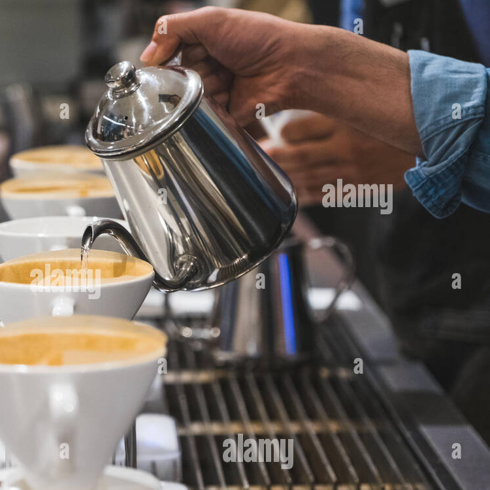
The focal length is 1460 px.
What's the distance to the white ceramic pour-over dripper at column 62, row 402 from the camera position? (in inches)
28.9 in
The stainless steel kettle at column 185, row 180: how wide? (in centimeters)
13.0 cm
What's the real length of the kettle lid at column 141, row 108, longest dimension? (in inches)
3.3 in
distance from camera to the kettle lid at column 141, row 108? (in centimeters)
93.4 cm
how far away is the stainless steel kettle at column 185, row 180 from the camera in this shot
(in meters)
0.947 m
